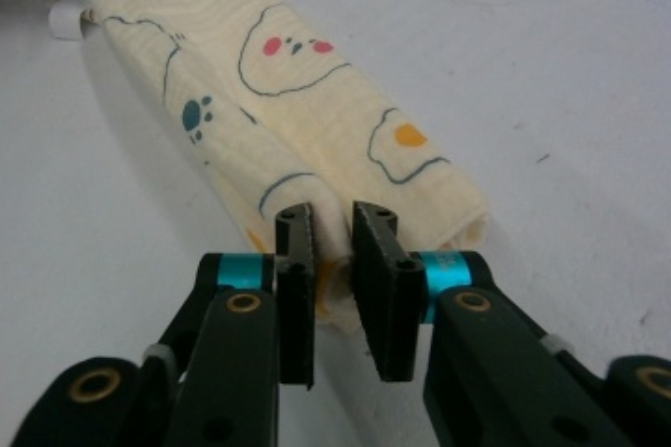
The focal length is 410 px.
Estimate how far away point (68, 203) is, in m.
0.176
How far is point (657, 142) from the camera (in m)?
0.119
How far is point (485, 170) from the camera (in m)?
0.129
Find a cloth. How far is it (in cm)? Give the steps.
Pixel: (306, 120)
Opposite edges: (215, 183), (347, 62)
Size in pixels = sqrt((347 - 215)^2 + (183 - 62)^2) = 179 px
Actual size: about 6.6 cm
Distance from the camera = focal length * actual size / size in pixels = 410 * 6.6 / 179 = 15.1 cm
